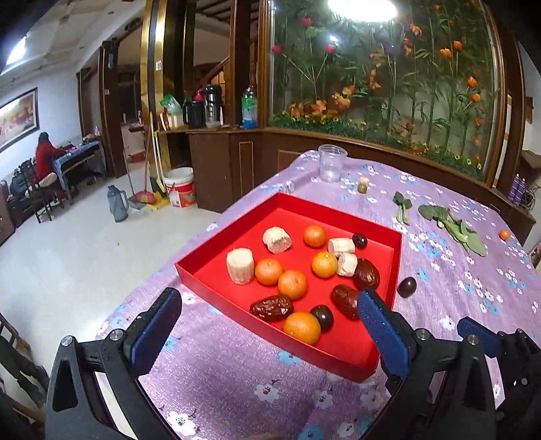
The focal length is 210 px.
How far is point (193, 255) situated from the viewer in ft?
0.80

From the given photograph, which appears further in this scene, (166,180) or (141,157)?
(141,157)

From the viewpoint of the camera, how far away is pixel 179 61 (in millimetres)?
1436

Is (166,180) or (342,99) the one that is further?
(166,180)

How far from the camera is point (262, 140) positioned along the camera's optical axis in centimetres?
145.5

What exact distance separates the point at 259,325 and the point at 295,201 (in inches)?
9.65

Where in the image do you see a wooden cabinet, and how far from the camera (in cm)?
(210, 162), 155.9 cm

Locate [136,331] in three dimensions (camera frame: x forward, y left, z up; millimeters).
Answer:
(62, 53, -41)

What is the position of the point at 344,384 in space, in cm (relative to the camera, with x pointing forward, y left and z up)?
(14.1, -6.8, -14.3)

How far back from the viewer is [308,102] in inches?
48.75

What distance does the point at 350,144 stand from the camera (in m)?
1.21

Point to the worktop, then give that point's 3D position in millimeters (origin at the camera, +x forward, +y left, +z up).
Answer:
[236, 389], at (139, 29, -139)

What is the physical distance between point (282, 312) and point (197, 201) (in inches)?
71.39

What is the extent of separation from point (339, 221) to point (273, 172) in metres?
1.30

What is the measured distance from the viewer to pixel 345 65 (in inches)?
38.71

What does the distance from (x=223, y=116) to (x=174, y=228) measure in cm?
103.0

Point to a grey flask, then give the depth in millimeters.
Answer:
[117,202], 1582 millimeters

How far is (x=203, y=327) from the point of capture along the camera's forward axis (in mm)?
190

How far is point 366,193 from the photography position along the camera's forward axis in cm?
47.4

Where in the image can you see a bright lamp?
[361, 6]

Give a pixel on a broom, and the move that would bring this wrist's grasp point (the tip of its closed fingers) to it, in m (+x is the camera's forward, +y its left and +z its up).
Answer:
(145, 193), offset (1.811, 1.342, 0.413)

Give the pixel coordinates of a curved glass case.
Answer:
[382, 68]

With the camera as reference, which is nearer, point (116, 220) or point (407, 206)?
point (407, 206)
